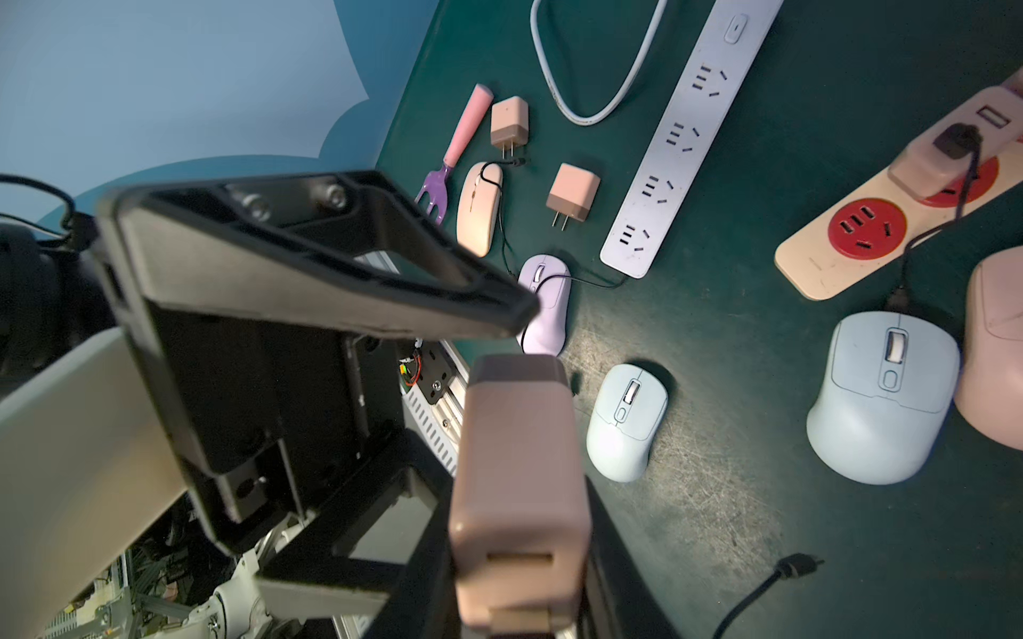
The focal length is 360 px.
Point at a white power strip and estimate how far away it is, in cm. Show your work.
Pixel: (740, 21)
Opposite edges: (662, 116), (712, 141)
Size in the image = sqrt((712 - 662)**2 + (141 - 116)**2) = 56 px
Real size ~ 4.3 cm
Distance = focal length * real size / size in the image = 360 * 4.3 / 56 = 27.6 cm
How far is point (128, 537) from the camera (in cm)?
10.5
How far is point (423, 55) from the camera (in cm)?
55.2
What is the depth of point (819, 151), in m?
0.269
